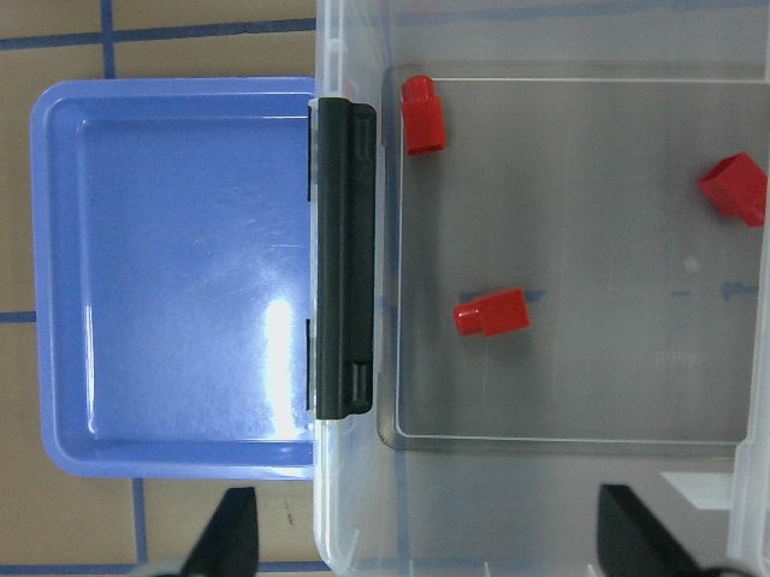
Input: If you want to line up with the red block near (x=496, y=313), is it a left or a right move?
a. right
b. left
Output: a
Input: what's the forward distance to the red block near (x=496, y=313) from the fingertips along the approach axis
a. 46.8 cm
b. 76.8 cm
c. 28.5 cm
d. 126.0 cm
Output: c
